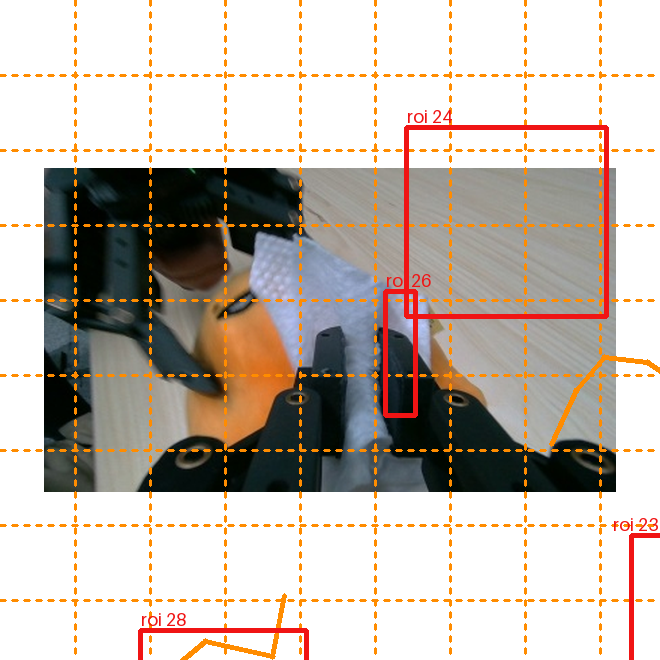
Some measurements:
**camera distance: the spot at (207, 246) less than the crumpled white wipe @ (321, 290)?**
No

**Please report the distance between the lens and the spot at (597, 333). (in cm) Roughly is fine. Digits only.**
20

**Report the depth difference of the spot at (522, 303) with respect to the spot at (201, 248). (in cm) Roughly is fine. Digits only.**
5

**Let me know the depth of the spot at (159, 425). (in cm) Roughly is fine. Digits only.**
20

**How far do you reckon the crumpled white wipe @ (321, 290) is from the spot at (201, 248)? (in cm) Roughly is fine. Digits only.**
10

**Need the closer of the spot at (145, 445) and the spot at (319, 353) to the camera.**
spot at (319, 353)

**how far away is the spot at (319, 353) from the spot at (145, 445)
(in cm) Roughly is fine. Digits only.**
17

